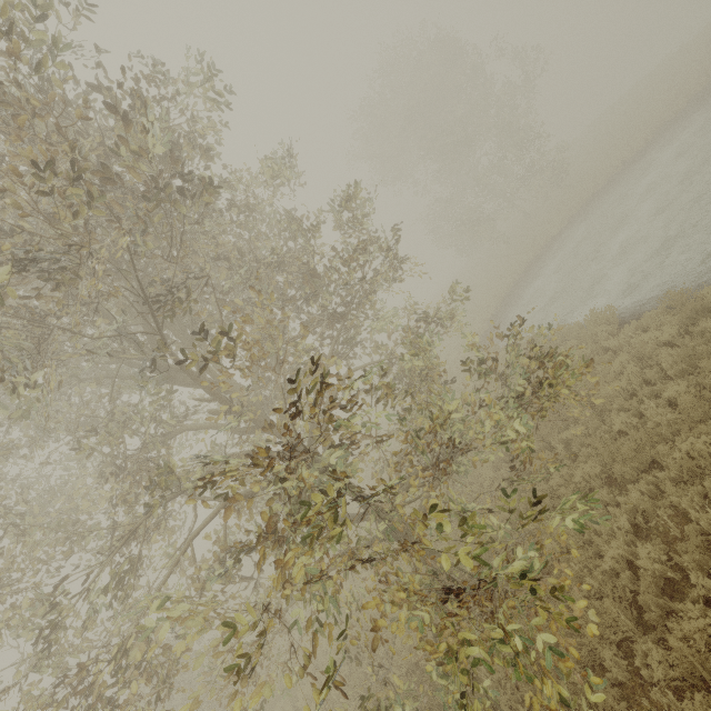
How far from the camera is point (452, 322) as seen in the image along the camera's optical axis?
35.4 ft

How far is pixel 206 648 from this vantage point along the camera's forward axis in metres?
7.38

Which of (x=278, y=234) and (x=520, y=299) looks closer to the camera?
(x=278, y=234)

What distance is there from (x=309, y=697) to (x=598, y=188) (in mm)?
30013

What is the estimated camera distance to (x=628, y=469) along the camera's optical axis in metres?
7.39

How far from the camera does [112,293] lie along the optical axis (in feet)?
14.0

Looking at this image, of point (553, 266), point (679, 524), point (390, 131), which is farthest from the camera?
point (390, 131)

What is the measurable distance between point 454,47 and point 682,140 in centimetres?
1502

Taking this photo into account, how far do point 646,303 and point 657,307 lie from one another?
25.2 inches

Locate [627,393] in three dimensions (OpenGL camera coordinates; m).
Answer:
(6.96, -0.98, -9.11)

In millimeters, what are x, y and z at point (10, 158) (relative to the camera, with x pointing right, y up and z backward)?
(-3438, 1965, -3543)

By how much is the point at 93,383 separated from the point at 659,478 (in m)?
11.3

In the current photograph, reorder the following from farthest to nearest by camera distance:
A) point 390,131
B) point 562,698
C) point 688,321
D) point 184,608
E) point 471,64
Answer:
point 390,131 → point 471,64 → point 688,321 → point 562,698 → point 184,608

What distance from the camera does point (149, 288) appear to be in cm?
470

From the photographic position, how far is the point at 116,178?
15.0ft

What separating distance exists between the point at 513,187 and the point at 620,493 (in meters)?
24.4

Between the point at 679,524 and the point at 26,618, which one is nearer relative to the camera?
the point at 26,618

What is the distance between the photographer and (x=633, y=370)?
9047 millimetres

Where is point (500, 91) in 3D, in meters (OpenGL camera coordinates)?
(10.46, 19.03, -25.64)

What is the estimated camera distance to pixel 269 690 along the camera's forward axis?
8.60 ft

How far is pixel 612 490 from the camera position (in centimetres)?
774

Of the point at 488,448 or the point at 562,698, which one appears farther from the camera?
the point at 488,448
